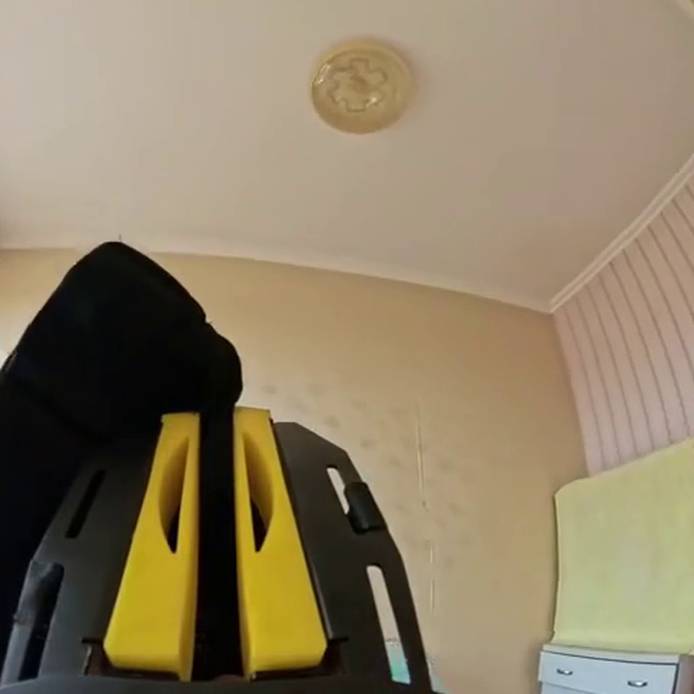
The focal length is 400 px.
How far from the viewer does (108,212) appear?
167.7cm

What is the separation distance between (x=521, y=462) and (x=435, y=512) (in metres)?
0.589

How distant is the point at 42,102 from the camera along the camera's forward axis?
1.096m

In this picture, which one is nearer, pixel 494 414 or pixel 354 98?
pixel 354 98

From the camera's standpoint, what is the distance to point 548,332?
8.212 feet

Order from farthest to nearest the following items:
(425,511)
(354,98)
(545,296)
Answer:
(545,296) > (425,511) > (354,98)

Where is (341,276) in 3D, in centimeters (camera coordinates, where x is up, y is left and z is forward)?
(37.8, 2.2, 220.7)

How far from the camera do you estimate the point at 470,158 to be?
1.589 m

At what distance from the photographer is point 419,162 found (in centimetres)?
160.9

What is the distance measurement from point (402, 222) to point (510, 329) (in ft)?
3.164

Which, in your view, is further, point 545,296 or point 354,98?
point 545,296

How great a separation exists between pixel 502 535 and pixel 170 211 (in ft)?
7.198

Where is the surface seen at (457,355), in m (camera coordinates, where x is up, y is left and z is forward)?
(-0.034, -0.592, 2.175)

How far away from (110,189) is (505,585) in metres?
2.592

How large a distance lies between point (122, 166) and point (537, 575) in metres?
2.676

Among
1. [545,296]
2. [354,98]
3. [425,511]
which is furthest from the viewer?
[545,296]

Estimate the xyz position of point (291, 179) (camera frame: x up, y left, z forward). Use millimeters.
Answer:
(715, 200, 1655)

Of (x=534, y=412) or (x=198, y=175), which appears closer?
(x=198, y=175)

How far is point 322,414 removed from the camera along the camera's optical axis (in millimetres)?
1793

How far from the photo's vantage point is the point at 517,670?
1.486 m

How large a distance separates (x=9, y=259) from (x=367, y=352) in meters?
2.015

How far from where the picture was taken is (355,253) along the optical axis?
210.2 cm

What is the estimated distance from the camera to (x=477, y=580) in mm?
1631
